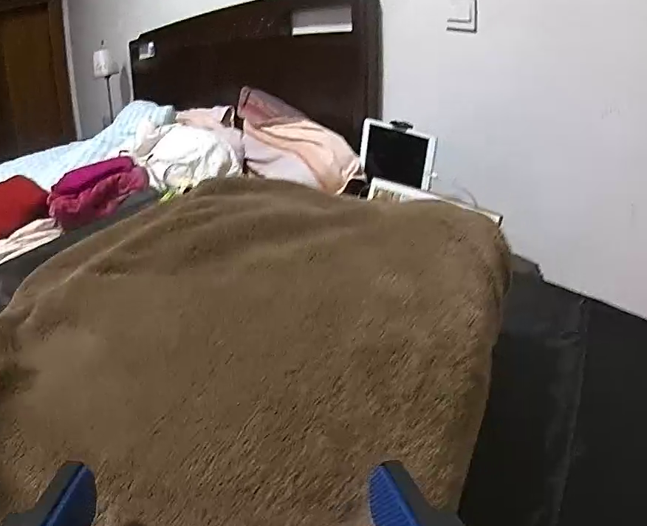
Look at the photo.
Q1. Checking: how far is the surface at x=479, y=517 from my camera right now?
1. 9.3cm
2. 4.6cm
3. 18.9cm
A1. 3

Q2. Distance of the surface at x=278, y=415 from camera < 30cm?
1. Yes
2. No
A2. 1

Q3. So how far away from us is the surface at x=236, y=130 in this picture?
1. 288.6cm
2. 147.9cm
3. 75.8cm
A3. 2

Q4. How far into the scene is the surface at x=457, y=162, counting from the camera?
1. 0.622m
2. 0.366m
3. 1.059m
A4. 3

